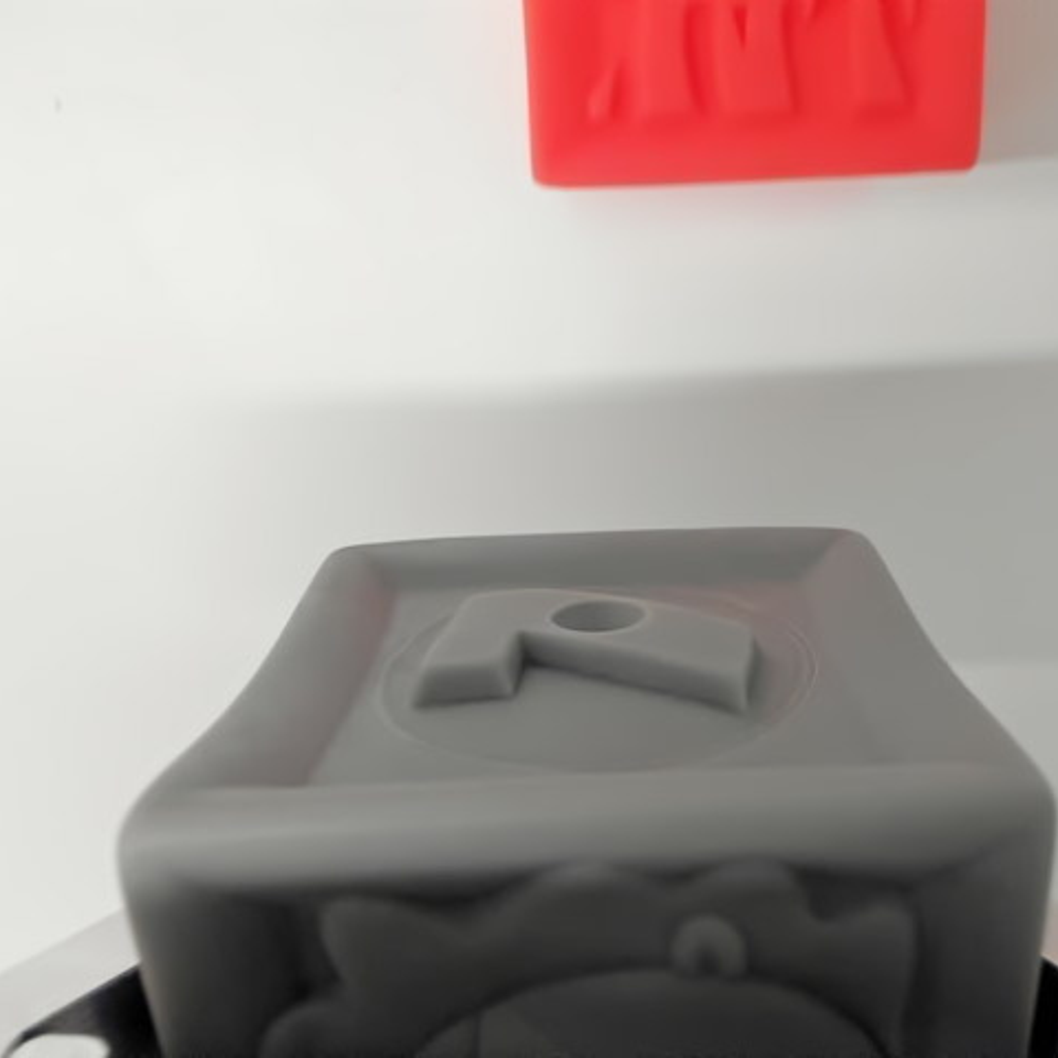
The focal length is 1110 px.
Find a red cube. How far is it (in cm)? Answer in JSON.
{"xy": [649, 89], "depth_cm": 13.3}
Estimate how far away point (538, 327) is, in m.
0.191
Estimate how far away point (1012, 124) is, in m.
0.181
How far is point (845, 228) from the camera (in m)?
0.186
